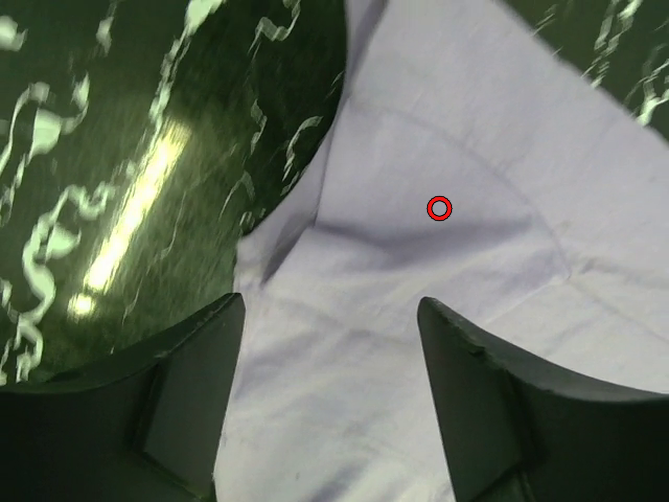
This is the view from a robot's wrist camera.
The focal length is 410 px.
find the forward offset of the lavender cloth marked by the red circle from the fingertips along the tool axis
about 120 millimeters
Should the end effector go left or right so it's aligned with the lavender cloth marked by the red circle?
right
